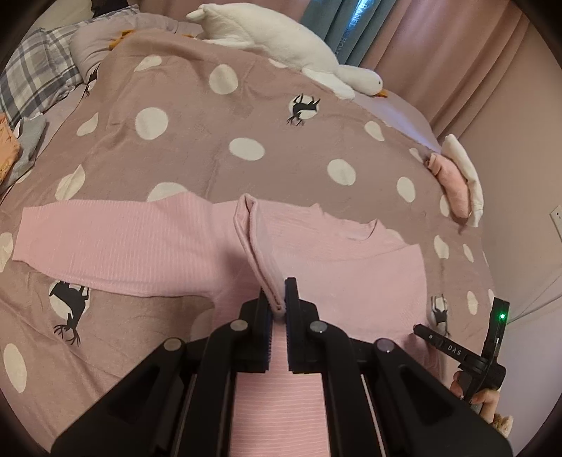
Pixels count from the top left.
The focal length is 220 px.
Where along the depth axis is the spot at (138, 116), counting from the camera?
Approximately 29.5 cm

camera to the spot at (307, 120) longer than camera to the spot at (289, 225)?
Yep

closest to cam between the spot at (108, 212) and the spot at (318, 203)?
The spot at (108, 212)

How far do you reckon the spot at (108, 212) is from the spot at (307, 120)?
Approximately 43.5 cm

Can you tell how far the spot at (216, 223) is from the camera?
Approximately 28.2 cm

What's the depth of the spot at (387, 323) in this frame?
Approximately 26.9 cm

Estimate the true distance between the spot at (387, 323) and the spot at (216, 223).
Approximately 28.5 cm

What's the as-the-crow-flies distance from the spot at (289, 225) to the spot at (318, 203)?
Approximately 8.7 cm

